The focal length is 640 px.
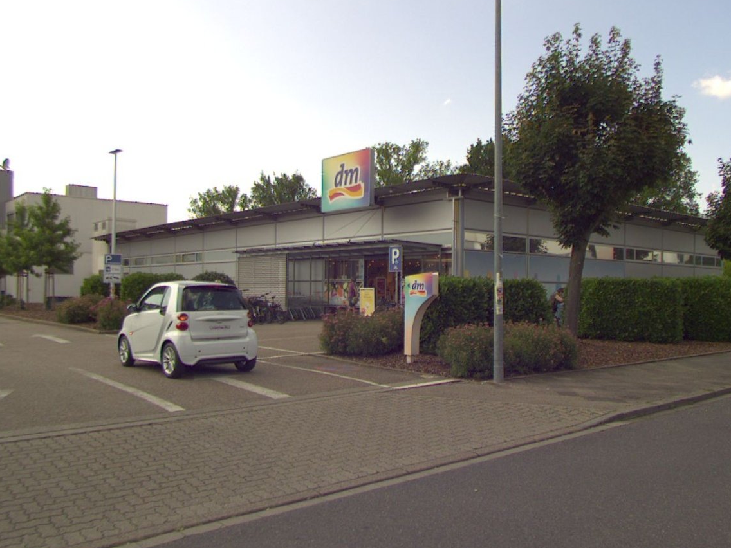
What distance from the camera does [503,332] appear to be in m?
12.8

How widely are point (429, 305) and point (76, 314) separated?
1496cm

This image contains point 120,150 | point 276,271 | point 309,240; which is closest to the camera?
point 120,150

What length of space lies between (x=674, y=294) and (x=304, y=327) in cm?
1125

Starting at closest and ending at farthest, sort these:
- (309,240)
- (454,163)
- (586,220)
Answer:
1. (586,220)
2. (309,240)
3. (454,163)

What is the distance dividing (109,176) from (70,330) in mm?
5607

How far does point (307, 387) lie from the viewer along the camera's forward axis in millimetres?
9483

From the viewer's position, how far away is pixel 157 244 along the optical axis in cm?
4051

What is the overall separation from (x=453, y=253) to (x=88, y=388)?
47.2 ft

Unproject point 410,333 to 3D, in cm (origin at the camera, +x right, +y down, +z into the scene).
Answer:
(86, 111, 1235)

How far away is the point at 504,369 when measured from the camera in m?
11.3

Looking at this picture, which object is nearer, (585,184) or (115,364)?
(115,364)

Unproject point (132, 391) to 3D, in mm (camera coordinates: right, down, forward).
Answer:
(-3237, 1570, 8753)

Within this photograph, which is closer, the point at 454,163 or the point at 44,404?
the point at 44,404

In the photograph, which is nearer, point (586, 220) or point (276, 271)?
point (586, 220)

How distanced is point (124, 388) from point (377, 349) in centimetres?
555

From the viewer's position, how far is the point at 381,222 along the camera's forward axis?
24575 mm

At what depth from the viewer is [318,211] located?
2763 cm

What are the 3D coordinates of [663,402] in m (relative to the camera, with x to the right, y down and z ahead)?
(4.26, 1.78, 9.22)

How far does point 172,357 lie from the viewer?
10244 mm

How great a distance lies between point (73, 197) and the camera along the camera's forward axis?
53.4 metres

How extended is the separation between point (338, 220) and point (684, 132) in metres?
14.4

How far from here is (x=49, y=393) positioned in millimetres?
8571
